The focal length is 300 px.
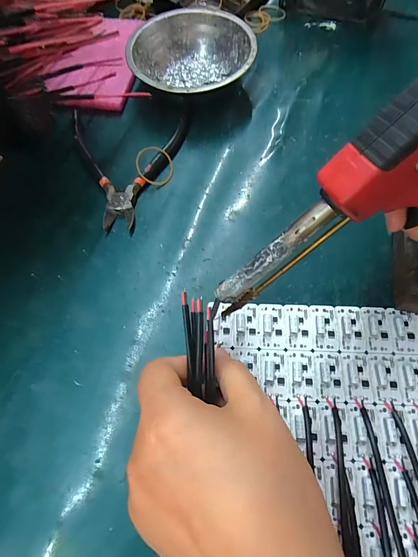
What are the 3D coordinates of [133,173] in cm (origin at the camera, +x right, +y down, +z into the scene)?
(-7.1, -9.9, 28.2)

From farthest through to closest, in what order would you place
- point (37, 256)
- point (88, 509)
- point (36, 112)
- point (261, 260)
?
point (36, 112) → point (37, 256) → point (88, 509) → point (261, 260)

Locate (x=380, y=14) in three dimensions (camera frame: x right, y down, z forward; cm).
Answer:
(19.8, -30.5, 34.7)

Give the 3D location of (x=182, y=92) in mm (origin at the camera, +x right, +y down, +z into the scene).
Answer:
(-25, -174, 280)

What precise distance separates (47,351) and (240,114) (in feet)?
0.955

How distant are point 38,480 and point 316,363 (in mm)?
205

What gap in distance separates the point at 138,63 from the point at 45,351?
0.959 feet

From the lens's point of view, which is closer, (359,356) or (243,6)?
(359,356)

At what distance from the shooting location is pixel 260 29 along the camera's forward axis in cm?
36.4

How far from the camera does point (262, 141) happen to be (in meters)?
0.302

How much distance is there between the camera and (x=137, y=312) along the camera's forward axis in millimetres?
239

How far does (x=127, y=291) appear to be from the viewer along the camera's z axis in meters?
0.246

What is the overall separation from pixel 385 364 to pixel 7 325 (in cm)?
29.0

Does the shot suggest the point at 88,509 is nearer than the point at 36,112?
Yes

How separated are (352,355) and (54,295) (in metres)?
0.238

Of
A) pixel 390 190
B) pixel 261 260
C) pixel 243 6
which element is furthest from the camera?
pixel 243 6

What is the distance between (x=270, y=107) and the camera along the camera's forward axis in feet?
1.041

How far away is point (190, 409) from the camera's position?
0.451 ft

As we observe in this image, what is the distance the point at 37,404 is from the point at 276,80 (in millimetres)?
384

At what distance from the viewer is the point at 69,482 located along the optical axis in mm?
197

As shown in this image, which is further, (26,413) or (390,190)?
(26,413)

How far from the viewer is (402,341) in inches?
8.85

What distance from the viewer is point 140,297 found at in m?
0.243
